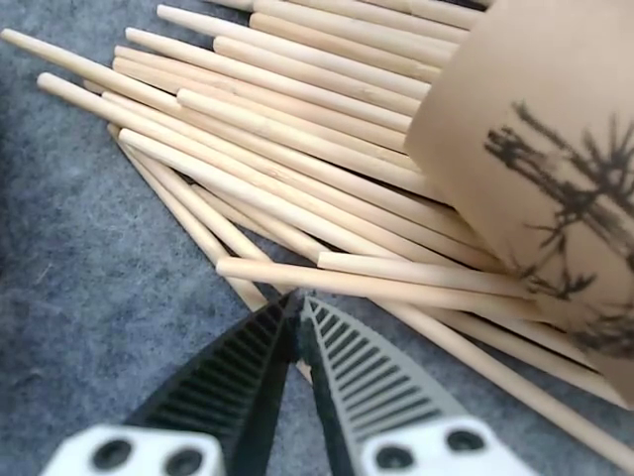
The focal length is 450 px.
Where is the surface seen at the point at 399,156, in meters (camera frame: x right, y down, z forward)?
(0.024, -0.024, 0.128)

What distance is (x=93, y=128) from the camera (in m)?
0.144

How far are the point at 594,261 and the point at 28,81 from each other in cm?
16.9

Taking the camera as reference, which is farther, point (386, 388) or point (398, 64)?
point (398, 64)

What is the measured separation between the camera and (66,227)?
141 millimetres

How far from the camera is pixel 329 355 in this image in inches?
3.89

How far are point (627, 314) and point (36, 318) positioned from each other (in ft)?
0.507

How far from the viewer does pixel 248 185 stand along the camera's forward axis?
0.126 meters

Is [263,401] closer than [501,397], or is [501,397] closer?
[263,401]

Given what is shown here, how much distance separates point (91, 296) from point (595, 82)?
0.139m

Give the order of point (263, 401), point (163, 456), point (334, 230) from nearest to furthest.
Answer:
point (163, 456) → point (263, 401) → point (334, 230)

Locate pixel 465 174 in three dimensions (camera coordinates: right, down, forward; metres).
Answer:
(0.031, -0.014, 0.094)

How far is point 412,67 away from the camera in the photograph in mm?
131

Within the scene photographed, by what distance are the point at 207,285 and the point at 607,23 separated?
115 mm

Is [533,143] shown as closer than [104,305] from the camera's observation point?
Yes

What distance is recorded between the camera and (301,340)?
117 mm

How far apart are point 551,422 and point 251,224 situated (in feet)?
0.337

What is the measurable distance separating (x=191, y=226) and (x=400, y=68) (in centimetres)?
7.7

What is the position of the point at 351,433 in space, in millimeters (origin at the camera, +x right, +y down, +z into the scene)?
(6, 33, 76)

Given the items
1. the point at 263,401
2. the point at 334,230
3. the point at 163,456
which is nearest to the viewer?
the point at 163,456

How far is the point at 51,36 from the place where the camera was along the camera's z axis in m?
0.148

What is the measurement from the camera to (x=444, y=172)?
3.91 inches

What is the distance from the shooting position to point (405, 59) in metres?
0.132
